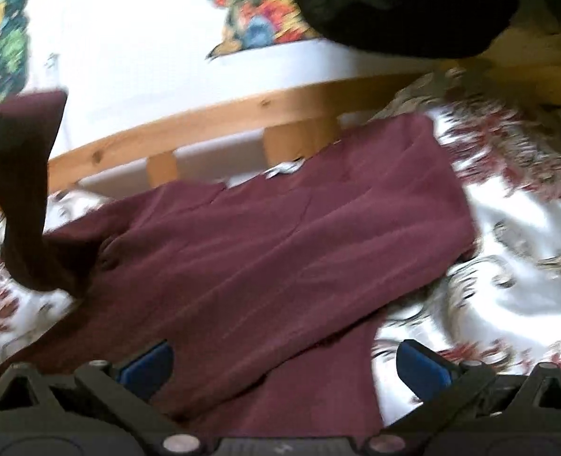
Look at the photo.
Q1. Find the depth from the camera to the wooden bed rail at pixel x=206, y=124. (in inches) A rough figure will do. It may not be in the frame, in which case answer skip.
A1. ~20 in.

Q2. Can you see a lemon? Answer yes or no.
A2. No.

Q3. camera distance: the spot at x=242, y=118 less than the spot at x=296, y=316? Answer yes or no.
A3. No.

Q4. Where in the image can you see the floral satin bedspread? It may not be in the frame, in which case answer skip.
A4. x=541, y=261

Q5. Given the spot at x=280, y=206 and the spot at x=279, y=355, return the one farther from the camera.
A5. The spot at x=280, y=206.

